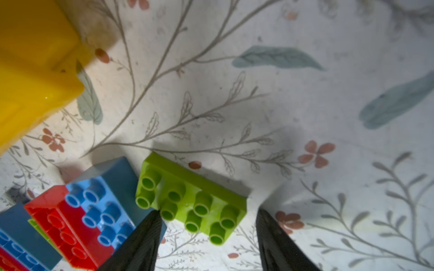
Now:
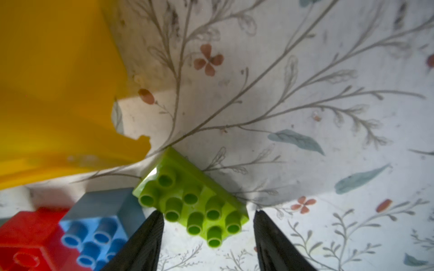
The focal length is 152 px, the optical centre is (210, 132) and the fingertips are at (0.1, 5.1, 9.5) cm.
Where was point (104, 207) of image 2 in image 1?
[96, 172]
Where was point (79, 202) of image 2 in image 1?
[84, 171]
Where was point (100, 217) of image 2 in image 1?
[89, 178]
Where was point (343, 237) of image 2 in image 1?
[405, 202]
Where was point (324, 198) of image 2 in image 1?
[347, 139]
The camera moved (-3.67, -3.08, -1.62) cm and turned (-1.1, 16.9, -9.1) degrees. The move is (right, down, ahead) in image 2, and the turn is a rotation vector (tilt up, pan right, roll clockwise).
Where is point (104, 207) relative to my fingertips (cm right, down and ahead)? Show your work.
Match in image 1: (96, 172)
Lens distortion: small
Without the rotation = (96, 172) rotated by (1.1, -16.9, 9.1) degrees = (-4, 153)
Shift in x = -4 - 104 = -108 px
Pixels from centre = -4 - 210 = -214 px
Depth = (focal length * move right - pixels from centre * move ahead) / shift = (152 * (-3.67) - (-214) * (-1.62)) / (-108) = (-557.84 - 346.68) / (-108) = -904.52 / (-108) = 8.4 cm
Right of the camera ~ -5.8 cm
Down from the camera ~ 3.9 cm
From the fingertips = (right, down, depth) - fingertips = (-5.8, 3.9, 8.4) - (0.1, 5.1, 9.5) = (-5.9, -1.2, -1.1) cm
Would the fingertips close on that exact spot? no
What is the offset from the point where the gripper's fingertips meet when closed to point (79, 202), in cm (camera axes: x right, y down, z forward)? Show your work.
Match in image 1: (84, 171)
Lens distortion: small
Without the rotation = (84, 171) rotated by (1.1, -16.9, 9.1) degrees = (-26, 150)
Shift in x = -26 - 79 = -105 px
Pixels from centre = -26 - 210 = -236 px
Depth = (focal length * move right - pixels from centre * move ahead) / shift = (152 * (-3.67) - (-236) * (-1.62)) / (-105) = (-557.84 - 382.32) / (-105) = -940.16 / (-105) = 9.0 cm
Right of the camera ~ -7.7 cm
Down from the camera ~ 3.8 cm
From the fingertips = (right, down, depth) - fingertips = (-7.7, 3.8, 9.0) - (0.1, 5.1, 9.5) = (-7.8, -1.3, -0.5) cm
Would the fingertips close on that exact spot? no
